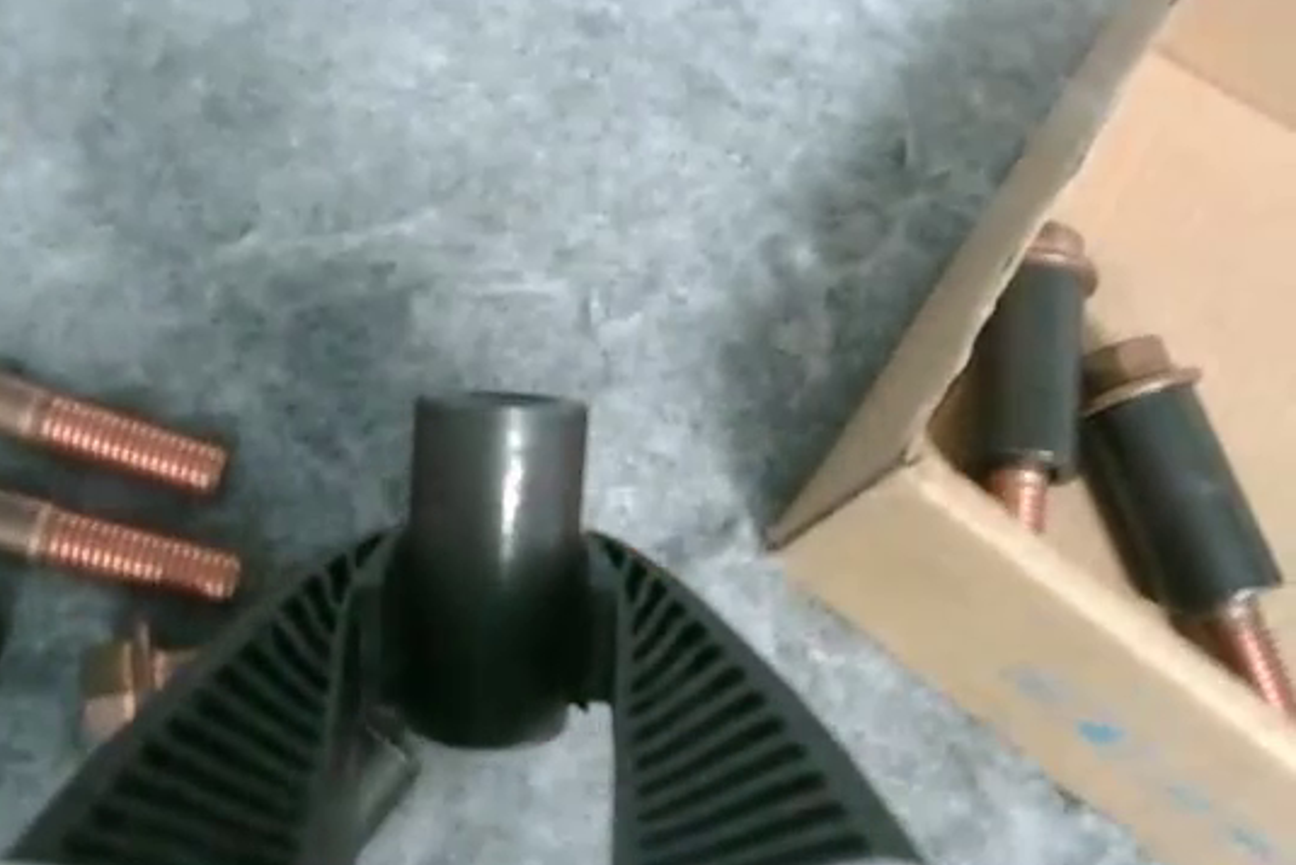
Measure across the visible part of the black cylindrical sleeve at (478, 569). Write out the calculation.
Physical span ~ 2.2 cm
Edges: (391, 569), (587, 569)
Apparent span = 587 - 391 = 196 px
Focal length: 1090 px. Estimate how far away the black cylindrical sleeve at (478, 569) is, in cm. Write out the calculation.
Distance = focal length * physical span / apparent span = 1090 * 2.2 / 196 = 12.2 cm
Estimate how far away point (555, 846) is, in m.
0.153
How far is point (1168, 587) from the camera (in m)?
0.171
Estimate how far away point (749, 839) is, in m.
0.083
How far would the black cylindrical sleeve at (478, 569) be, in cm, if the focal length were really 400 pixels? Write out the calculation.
Distance = focal length * physical span / apparent span = 400 * 2.2 / 196 = 4.5 cm
